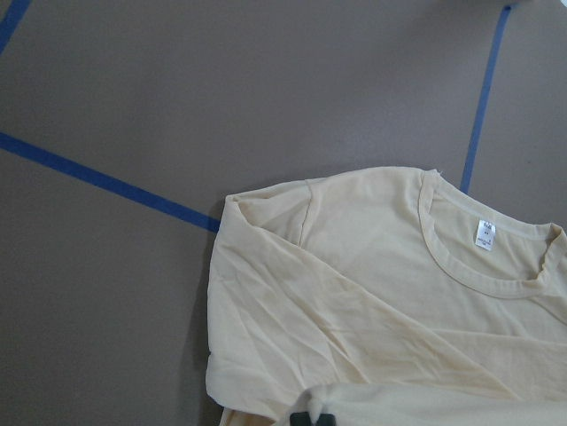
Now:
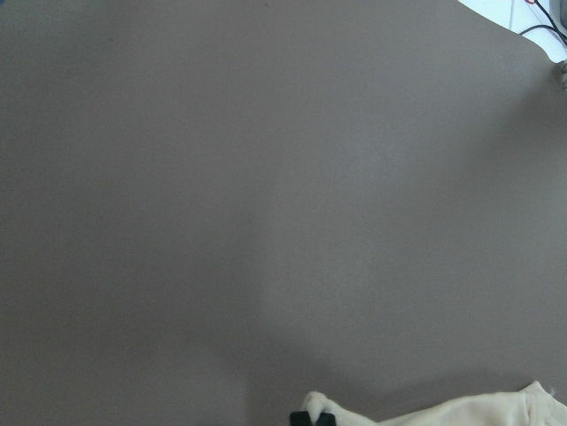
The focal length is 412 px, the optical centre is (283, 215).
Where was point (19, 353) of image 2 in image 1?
[124, 121]
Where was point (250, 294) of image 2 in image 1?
[250, 102]
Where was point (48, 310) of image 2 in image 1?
[137, 100]
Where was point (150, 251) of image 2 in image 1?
[190, 72]
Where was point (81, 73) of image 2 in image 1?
out of view
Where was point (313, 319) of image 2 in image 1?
[289, 119]
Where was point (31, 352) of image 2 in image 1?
[131, 121]
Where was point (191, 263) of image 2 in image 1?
[214, 81]
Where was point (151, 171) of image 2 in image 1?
[186, 24]
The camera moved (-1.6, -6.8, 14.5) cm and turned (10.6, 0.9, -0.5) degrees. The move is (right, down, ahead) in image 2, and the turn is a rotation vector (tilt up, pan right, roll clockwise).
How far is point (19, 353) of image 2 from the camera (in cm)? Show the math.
Match in image 1: (124, 121)
Lens distortion: small
With the camera's turn undone = (124, 121) rotated by (-10.6, -0.9, 0.5) degrees = (121, 197)
Disparity in y = 197 - 353 = -156 px
Pixels from centre = 197 - 215 = -18 px
Depth = (focal length * move down - pixels from centre * move ahead) / disparity = (412 * (-6.8) - (-18) * 14.5) / (-156) = (-2801.6 - (-261)) / (-156) = -2540.6 / (-156) = 16.3 cm
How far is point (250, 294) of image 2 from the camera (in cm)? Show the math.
Match in image 1: (250, 102)
Lens distortion: small
With the camera's turn undone = (250, 102) rotated by (-10.6, -0.9, 0.5) degrees = (245, 180)
Disparity in y = 180 - 294 = -114 px
Pixels from centre = 180 - 215 = -35 px
Depth = (focal length * move down - pixels from centre * move ahead) / disparity = (412 * (-6.8) - (-35) * 14.5) / (-114) = (-2801.6 - (-507.5)) / (-114) = -2294.1 / (-114) = 20.1 cm
